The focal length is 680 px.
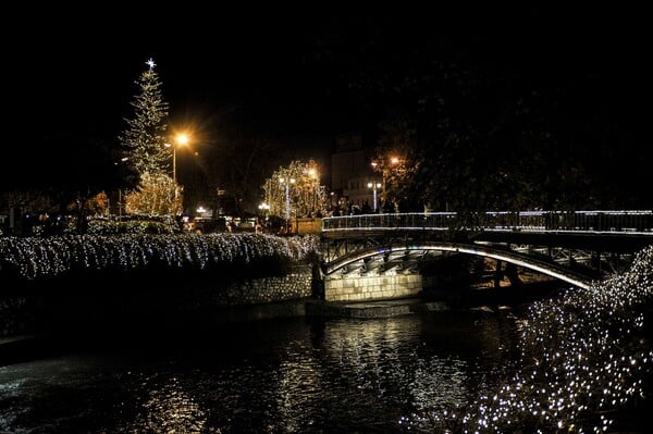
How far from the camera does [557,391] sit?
9773mm

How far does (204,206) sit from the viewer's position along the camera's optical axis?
6888 cm

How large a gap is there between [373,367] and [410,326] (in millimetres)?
7296

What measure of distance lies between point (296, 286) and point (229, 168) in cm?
2900

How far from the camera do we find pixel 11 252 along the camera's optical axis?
26578 mm

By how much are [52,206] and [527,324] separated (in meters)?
42.6

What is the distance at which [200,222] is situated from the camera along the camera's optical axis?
147 ft

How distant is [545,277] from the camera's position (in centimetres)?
4194

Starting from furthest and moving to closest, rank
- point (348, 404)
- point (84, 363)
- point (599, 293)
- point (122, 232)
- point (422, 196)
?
1. point (122, 232)
2. point (84, 363)
3. point (348, 404)
4. point (599, 293)
5. point (422, 196)

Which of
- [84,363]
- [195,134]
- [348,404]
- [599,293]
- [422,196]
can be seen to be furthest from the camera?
[195,134]

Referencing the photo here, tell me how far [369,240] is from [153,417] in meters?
19.0

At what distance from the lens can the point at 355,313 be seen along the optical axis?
32.3m

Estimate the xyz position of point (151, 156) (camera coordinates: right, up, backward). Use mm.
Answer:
(-12141, 4236, -47156)

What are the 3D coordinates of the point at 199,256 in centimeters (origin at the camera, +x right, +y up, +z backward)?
(-607, -188, -3250)

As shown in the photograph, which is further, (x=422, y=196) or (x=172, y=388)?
(x=172, y=388)

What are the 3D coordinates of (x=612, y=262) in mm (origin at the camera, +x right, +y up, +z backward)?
(9317, -1491, -22125)

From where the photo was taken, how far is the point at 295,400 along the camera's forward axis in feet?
61.5

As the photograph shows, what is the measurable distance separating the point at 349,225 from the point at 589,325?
24.7 metres

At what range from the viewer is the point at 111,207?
5741cm

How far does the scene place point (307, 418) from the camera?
56.0 feet

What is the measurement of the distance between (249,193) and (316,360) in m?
41.4

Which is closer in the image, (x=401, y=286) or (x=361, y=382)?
(x=361, y=382)

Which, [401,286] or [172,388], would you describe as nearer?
[172,388]
